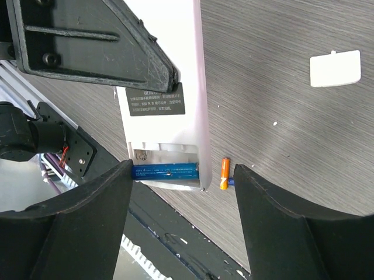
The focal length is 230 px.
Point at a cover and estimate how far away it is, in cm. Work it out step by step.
Pixel: (334, 68)
Opposite edges: (334, 51), (336, 85)
Size in pixels = √((336 - 334)² + (85 - 51)²) = 34 px
Physical size ≈ 4.0 cm
Depth = focal length · physical size / size in pixels = 230 · 4.0 / 34 = 27.1 cm
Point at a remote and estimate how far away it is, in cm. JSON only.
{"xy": [175, 125], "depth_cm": 12.8}
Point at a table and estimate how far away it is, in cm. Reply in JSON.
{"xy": [280, 134], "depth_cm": 28.8}
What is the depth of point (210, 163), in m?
0.14
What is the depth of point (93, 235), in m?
0.09
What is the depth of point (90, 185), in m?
0.10
